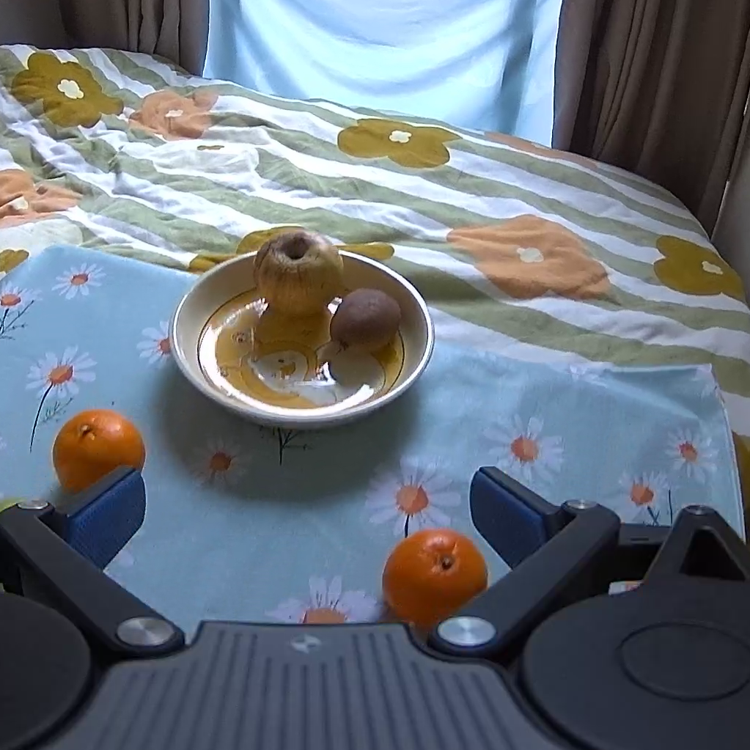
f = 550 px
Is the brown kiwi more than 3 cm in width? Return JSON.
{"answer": true}
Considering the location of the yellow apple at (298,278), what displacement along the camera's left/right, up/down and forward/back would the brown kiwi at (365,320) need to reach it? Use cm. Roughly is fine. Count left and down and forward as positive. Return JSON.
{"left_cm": 5, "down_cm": -3, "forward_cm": 1}
